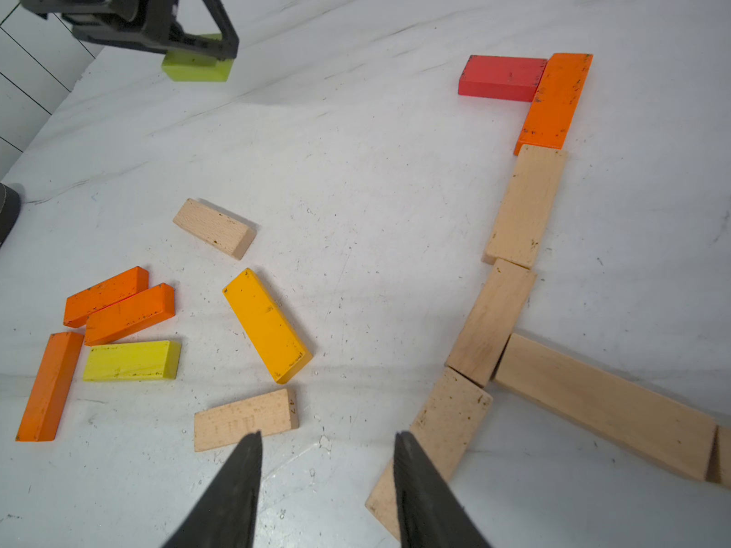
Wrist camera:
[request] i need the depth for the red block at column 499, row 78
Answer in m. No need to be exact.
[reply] Roughly 0.27 m
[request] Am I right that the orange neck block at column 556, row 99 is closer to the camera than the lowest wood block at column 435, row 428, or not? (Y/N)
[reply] N
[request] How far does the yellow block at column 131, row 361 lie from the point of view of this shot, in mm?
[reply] Roughly 236 mm
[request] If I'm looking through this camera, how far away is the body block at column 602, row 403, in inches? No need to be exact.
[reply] Roughly 7 in
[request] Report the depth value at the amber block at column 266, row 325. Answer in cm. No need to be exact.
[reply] Roughly 23 cm
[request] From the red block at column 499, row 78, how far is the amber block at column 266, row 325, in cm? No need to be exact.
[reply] Roughly 27 cm
